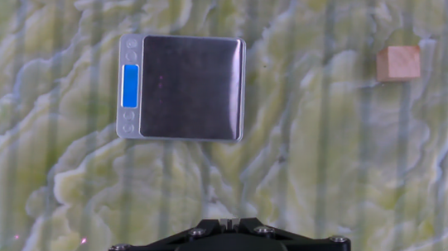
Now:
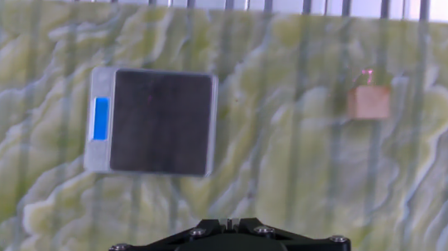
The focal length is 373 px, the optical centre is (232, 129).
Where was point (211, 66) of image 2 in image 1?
[238, 32]
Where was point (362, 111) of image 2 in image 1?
[393, 70]
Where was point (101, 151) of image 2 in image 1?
[131, 118]
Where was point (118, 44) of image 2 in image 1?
[144, 12]
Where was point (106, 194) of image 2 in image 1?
[136, 162]
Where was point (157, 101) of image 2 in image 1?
[187, 67]
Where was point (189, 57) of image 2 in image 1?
[216, 23]
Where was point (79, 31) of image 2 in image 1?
[105, 0]
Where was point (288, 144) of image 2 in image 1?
[318, 108]
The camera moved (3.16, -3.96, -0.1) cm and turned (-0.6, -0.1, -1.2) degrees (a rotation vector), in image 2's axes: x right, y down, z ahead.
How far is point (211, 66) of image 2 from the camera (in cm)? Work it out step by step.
Match in image 1: (238, 32)
Lens distortion: small
With the camera's turn undone = (238, 32) rotated by (0.6, 0.1, 1.2) degrees = (241, 28)
Disparity in y = 28 − 66 = -38 px
Pixels from centre = 28 − 129 = -101 px
Depth = (focal length × move down − pixels from centre × move ahead) ÷ disparity = (373 × (-3.96) − (-101) × (-0.1)) ÷ (-38) = (-1477.08 − 10.1) ÷ (-38) = -1487.18 ÷ (-38) = 39.1 cm
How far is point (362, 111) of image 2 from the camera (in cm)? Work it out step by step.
Match in image 1: (393, 70)
Lens distortion: small
With the camera's turn undone = (393, 70) rotated by (0.6, 0.1, 1.2) degrees = (395, 69)
Disparity in y = 69 − 111 = -42 px
Pixels from centre = 69 − 129 = -60 px
Depth = (focal length × move down − pixels from centre × move ahead) ÷ disparity = (373 × (-3.96) − (-60) × (-0.1)) ÷ (-42) = (-1477.08 − 6) ÷ (-42) = -1483.08 ÷ (-42) = 35.3 cm
